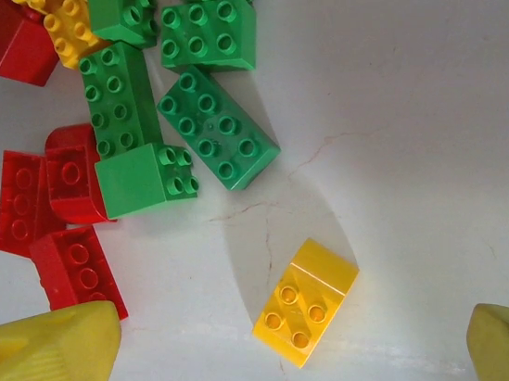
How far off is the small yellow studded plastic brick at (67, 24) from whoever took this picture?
8 inches
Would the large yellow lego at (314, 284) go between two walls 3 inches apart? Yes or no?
Yes
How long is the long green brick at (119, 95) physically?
2 inches
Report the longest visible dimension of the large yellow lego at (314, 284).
2 inches
